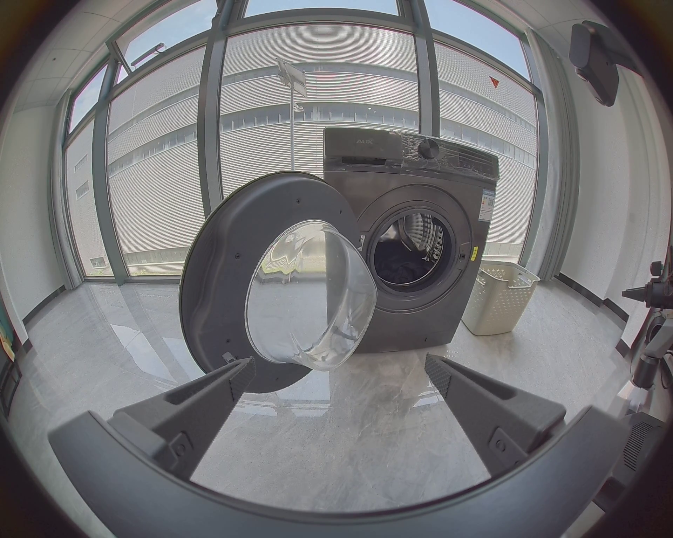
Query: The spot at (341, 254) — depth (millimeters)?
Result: 372
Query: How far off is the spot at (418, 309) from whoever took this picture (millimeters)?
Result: 657
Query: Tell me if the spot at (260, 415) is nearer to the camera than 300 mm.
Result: no
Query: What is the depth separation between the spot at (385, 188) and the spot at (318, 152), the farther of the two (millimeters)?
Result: 593
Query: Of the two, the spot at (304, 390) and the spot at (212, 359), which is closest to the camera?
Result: spot at (212, 359)
